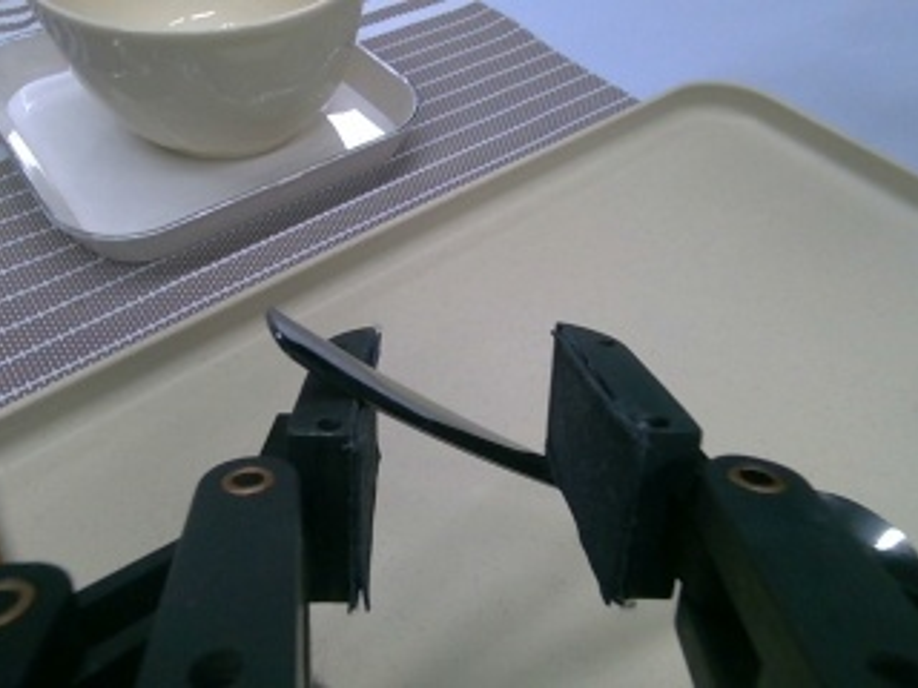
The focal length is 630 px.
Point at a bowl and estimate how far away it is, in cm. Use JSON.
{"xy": [213, 73], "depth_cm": 19.6}
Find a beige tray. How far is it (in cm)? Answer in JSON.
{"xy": [707, 233], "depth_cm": 24.0}
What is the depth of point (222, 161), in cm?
24.8
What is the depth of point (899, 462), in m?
0.183
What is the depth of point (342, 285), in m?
0.210
